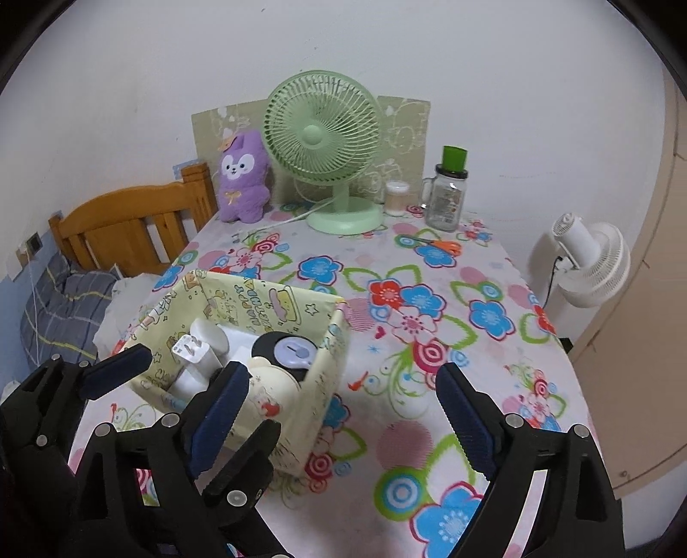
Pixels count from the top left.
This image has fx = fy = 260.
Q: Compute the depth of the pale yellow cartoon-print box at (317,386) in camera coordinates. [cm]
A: approximately 19.0 cm
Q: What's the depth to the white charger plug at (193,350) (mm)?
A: approximately 240 mm
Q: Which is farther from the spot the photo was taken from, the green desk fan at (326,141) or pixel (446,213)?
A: pixel (446,213)
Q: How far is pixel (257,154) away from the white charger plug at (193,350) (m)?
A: approximately 0.473 m
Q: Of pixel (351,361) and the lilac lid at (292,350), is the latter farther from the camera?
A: nope
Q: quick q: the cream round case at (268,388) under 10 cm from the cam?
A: nope
